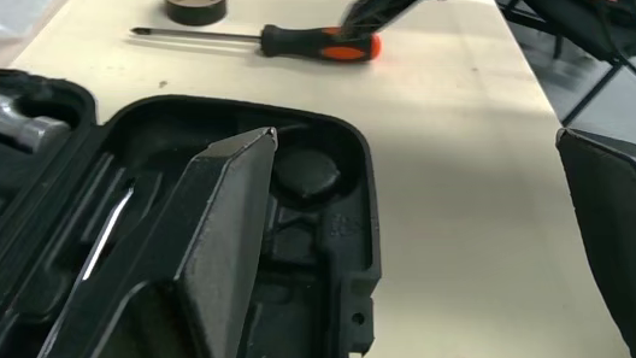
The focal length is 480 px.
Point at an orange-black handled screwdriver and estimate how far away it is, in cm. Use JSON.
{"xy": [322, 43], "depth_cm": 36.5}
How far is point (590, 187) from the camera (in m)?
0.088
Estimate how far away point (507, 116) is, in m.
0.358
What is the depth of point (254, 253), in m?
0.087
